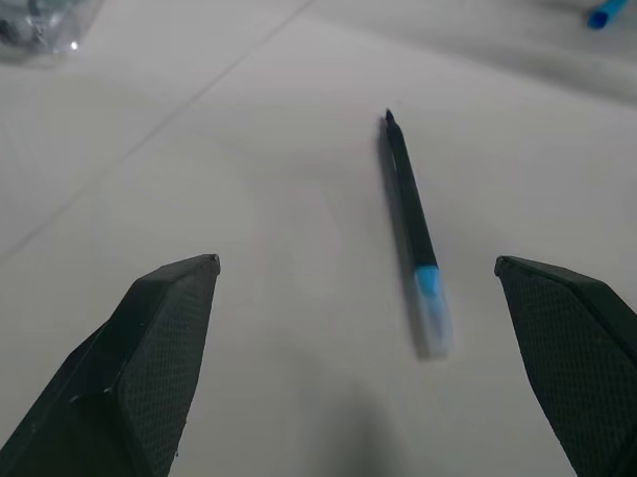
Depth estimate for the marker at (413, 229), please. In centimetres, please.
17.5 cm

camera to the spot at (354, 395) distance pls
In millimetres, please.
136 mm

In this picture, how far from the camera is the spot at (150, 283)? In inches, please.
2.9 in

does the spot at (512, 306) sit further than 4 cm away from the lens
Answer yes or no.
yes

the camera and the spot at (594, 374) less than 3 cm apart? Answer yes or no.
no

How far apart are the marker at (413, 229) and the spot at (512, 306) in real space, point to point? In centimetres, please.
8.3 cm

